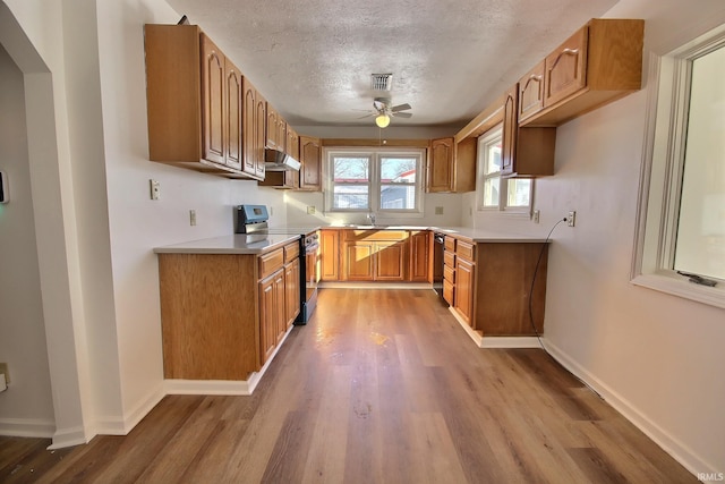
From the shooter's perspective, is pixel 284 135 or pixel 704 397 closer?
pixel 704 397

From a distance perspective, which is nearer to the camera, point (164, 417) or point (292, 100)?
point (164, 417)

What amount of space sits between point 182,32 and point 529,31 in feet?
7.23

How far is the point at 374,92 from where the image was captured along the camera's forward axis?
3.32 m

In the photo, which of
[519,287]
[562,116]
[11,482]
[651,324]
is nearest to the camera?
[11,482]

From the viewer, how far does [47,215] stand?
1.42 meters

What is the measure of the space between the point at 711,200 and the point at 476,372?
1.56 m

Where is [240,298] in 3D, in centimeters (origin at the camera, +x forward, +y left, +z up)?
(189, 73, -34)

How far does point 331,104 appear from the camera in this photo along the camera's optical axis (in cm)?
379

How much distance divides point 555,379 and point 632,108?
1709 mm

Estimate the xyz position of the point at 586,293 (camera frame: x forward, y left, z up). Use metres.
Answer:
(2.12, -1.51, -0.34)

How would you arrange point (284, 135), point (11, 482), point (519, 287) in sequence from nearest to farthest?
point (11, 482)
point (519, 287)
point (284, 135)

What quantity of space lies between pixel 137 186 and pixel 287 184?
7.38ft

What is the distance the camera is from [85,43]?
56.1 inches

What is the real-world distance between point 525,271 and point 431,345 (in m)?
0.99

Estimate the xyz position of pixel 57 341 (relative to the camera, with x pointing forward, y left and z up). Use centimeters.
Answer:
(149, 145, -47)

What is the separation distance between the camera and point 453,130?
15.8 ft

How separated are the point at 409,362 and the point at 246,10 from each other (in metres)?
2.59

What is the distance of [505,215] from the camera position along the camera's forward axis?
3344 mm

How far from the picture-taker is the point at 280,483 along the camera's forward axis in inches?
50.8

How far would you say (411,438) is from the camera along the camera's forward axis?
60.9 inches

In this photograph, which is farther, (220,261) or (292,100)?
(292,100)

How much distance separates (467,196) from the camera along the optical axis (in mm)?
4664
